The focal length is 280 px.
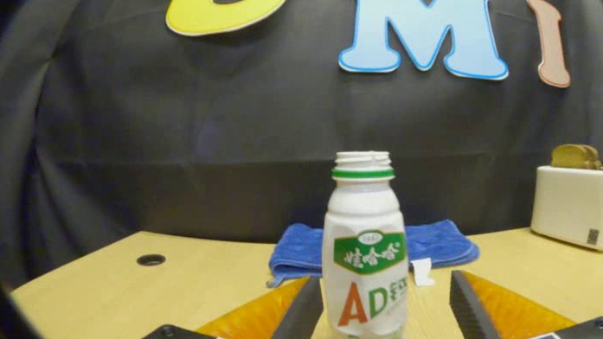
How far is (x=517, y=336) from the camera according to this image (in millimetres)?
58

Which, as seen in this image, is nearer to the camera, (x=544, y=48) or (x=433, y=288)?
(x=433, y=288)

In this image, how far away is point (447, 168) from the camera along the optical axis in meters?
0.46

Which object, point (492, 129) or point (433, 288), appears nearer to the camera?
point (433, 288)

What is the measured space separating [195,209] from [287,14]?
1.534 ft

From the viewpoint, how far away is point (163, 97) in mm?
501

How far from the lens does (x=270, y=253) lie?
48.7 centimetres

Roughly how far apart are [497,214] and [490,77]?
333 millimetres

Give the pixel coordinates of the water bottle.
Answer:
[366,261]

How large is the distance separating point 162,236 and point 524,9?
1073mm

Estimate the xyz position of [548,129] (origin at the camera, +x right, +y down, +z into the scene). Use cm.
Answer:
(54.7, -10.4, 43.1)

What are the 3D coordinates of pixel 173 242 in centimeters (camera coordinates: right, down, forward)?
(-28.7, 17.4, 53.7)

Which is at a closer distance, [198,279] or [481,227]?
[198,279]

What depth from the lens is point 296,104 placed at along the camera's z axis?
473 mm

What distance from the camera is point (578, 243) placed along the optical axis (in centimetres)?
29.5

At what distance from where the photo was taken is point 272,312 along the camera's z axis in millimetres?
110

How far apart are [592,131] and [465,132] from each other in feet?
1.43

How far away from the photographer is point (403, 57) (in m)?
0.44
